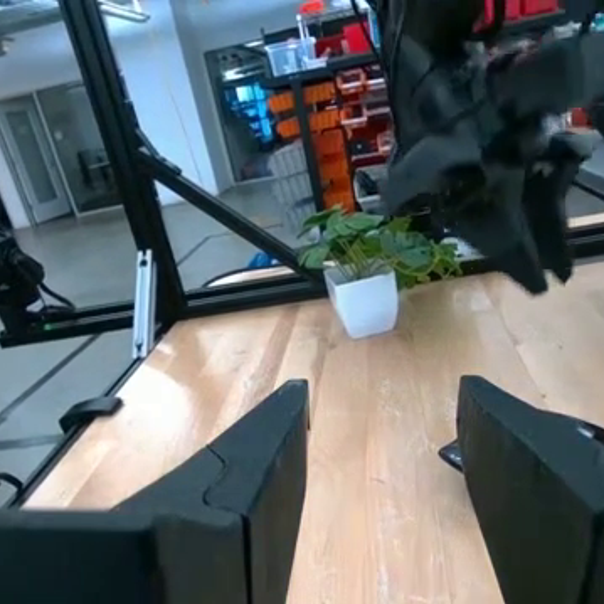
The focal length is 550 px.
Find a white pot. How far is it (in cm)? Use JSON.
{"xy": [365, 296], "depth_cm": 55.7}
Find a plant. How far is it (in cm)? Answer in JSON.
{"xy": [369, 244], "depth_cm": 55.8}
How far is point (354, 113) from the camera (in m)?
2.456
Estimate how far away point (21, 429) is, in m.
2.231
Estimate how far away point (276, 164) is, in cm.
267.0
